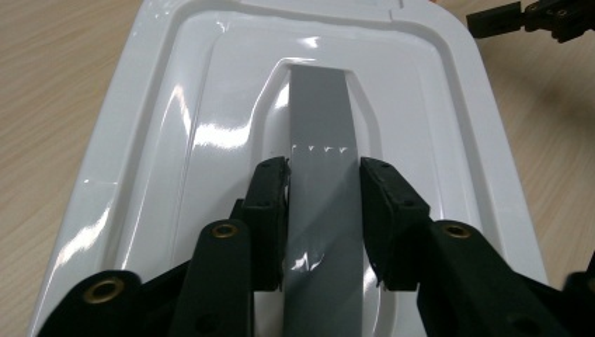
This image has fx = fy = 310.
Camera-to-spot at 322,188 range (cm)?
Answer:
10.6
Which one is more distant from the lens: the spot at 546,169 or the spot at 477,252?
Answer:
spot at 546,169
What's the range from the camera to the spot at 524,184 (cm)?
Answer:
28.8
Let me know whether the spot at 583,208 is farther from the camera than 48 centimeters. True or false?
Answer:
false
Please tell me the depth of the spot at 326,204 as seen from the camera. I need it in cm.
Answer:
10.3
